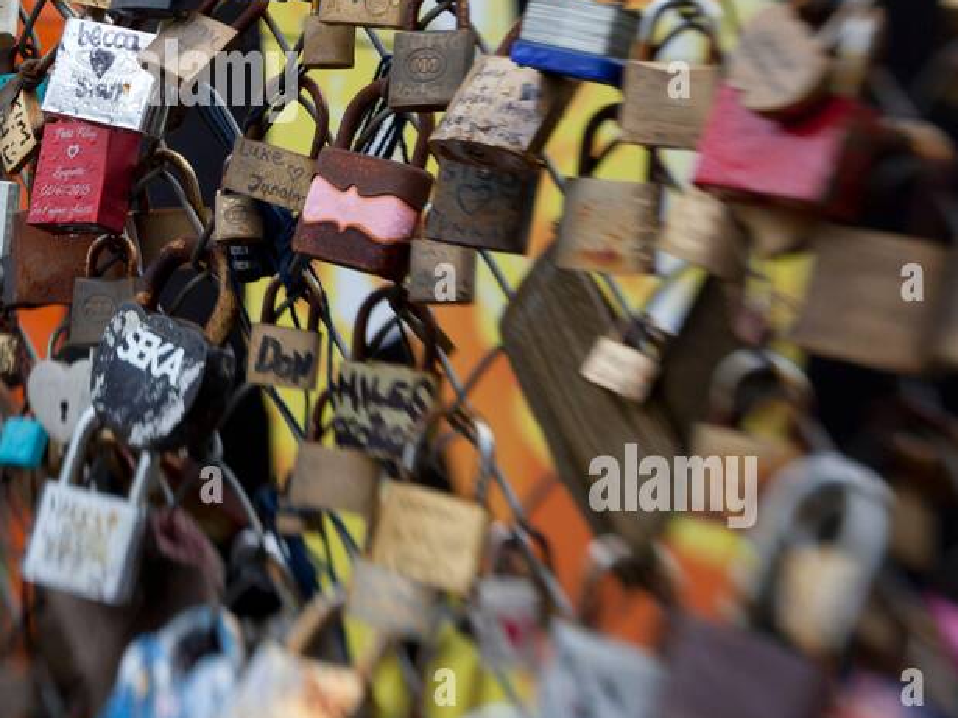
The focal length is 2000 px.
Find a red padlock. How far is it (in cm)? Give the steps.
Pixel: (363, 200)
Edge pixels: (349, 267), (383, 86)
Span in the image = sqrt((383 - 349)^2 + (267 - 86)^2) = 184 px
Physical span: about 6.1 cm
Depth = focal length * physical span / span in the image = 2000 * 6.1 / 184 = 66.3 cm
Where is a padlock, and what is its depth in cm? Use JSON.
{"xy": [603, 687], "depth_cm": 61.6}
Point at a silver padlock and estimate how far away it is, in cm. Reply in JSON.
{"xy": [586, 17], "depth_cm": 60.8}
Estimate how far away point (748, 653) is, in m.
0.57
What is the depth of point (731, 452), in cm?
59.5
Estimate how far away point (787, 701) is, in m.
0.57
